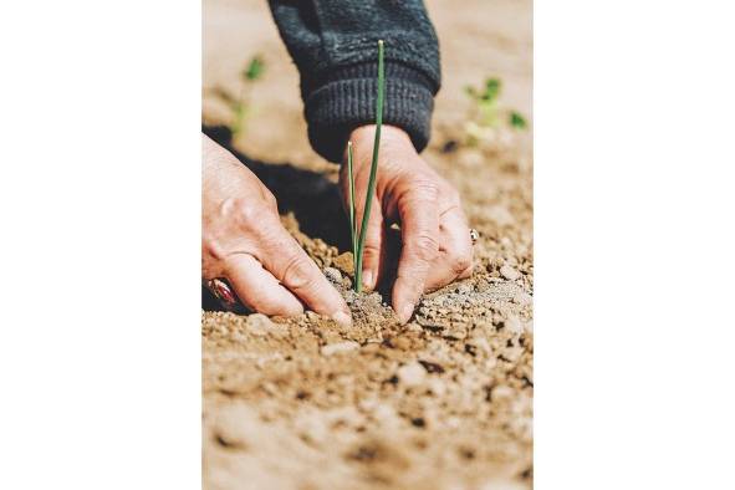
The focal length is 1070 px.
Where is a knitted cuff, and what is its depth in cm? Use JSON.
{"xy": [360, 105], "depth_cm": 76.2}
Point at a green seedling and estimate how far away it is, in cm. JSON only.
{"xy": [372, 182], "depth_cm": 68.7}
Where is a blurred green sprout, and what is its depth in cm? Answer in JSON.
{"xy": [243, 95], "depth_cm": 107.2}
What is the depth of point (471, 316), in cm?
70.6
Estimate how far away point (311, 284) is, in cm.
68.6
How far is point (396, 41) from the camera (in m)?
0.769
